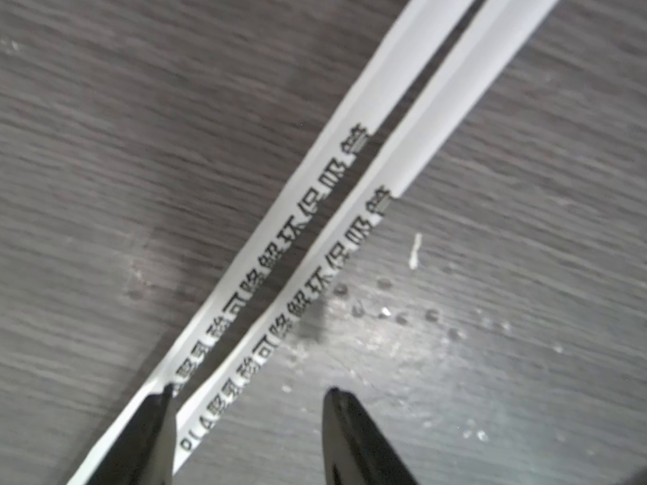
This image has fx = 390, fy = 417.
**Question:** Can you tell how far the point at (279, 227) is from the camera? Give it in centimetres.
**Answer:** roughly 9.6 centimetres

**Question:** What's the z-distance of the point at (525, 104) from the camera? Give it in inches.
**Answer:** roughly 3.7 inches

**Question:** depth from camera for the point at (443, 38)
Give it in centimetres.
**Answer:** roughly 8.4 centimetres

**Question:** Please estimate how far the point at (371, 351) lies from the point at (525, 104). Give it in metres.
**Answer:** roughly 0.068 metres

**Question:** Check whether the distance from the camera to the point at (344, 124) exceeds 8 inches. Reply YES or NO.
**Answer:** NO

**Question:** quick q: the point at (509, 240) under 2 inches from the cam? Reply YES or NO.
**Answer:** NO

